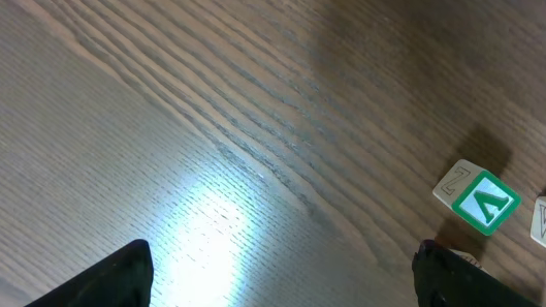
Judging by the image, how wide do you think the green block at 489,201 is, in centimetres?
2.9 centimetres
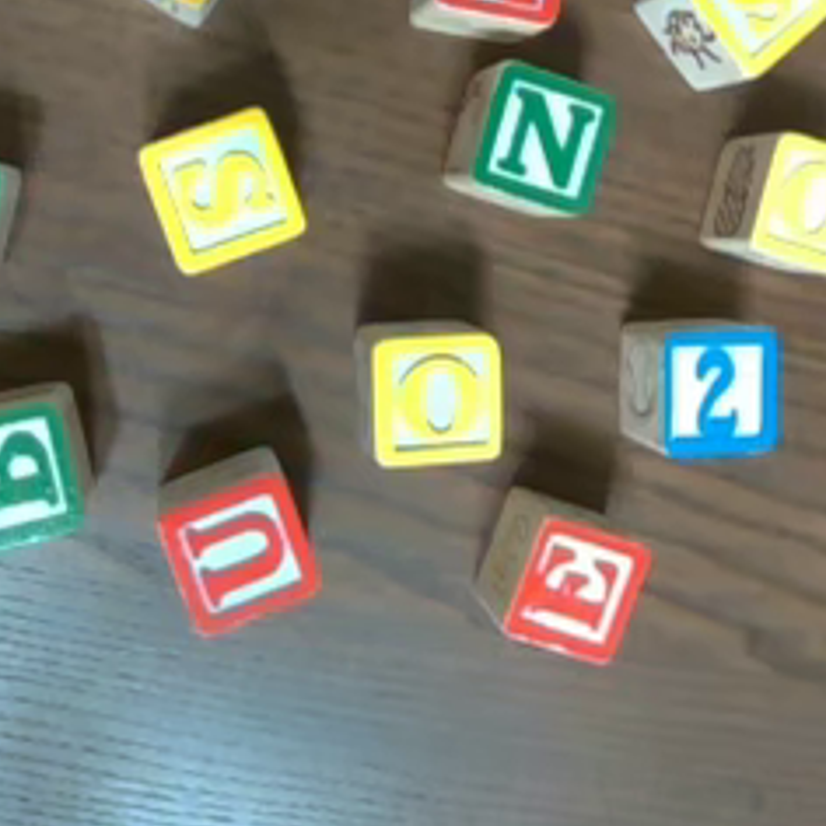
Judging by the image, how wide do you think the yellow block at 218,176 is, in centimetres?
2.9 centimetres
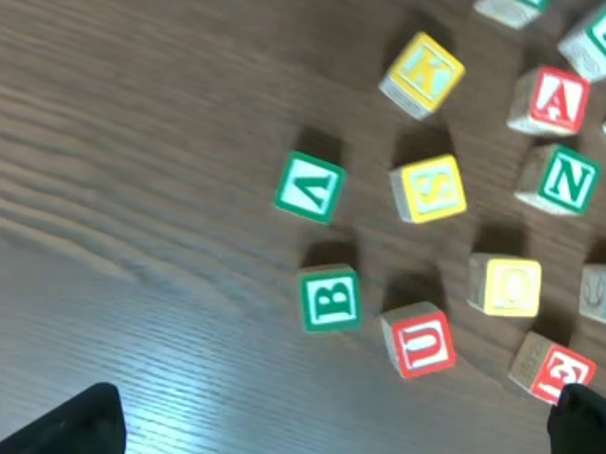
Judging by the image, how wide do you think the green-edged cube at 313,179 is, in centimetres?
3.0 centimetres
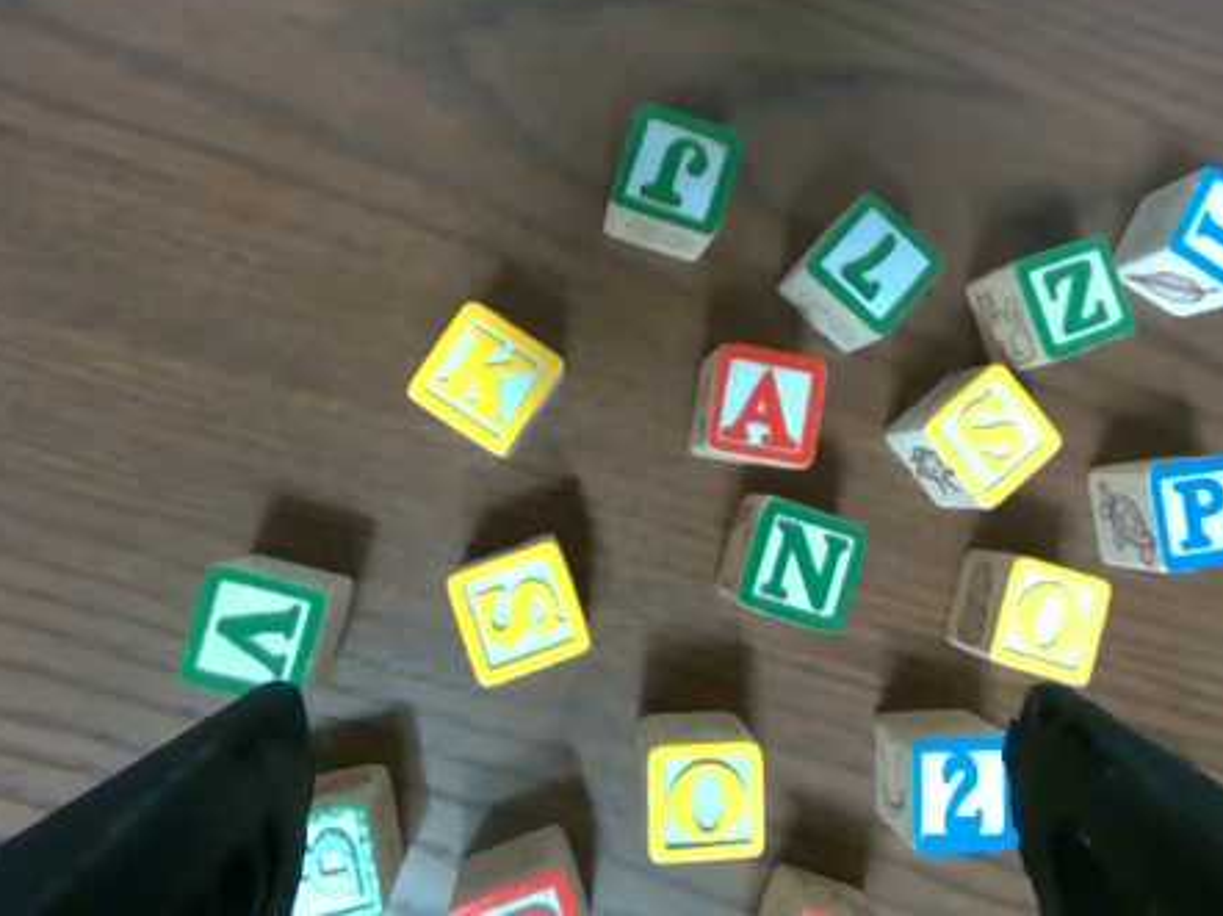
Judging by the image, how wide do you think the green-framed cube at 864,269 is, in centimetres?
3.9 centimetres
